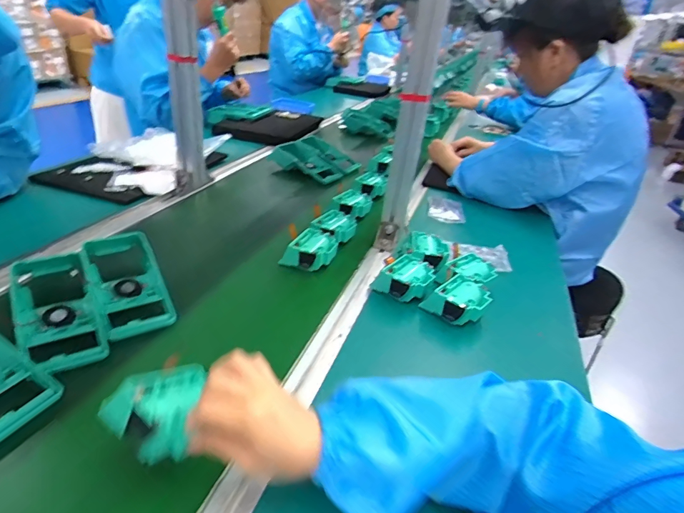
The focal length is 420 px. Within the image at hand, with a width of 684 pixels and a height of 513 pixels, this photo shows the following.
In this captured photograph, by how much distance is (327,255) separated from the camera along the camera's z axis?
658 millimetres

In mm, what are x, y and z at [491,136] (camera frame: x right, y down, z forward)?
(607, -486, 1701)

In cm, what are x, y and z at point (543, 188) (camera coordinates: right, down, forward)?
(43.8, -14.8, 91.0)

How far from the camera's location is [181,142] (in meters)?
0.847

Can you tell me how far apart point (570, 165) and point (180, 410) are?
85.4 cm

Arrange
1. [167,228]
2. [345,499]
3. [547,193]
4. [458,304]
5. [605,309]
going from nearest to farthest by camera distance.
1. [345,499]
2. [458,304]
3. [167,228]
4. [547,193]
5. [605,309]

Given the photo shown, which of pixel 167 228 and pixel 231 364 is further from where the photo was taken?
pixel 167 228

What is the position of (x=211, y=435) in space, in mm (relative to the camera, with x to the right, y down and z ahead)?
(-98, 134, 314)

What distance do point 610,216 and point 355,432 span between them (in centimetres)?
86.1

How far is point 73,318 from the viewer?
0.500 meters

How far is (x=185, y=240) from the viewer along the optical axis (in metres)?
0.795

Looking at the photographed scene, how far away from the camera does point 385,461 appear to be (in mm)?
310

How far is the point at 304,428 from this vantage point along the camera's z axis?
0.328 metres

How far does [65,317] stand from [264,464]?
0.329 meters

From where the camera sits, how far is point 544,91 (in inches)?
44.07

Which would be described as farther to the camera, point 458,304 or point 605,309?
point 605,309

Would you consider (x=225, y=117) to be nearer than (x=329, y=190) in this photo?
No

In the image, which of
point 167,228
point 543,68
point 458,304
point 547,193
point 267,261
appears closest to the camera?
point 458,304

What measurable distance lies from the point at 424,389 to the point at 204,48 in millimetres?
1435

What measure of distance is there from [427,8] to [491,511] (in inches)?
23.77

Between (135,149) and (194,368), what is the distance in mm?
738

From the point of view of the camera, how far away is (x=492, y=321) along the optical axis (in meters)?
0.644

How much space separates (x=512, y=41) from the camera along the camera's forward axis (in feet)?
3.227
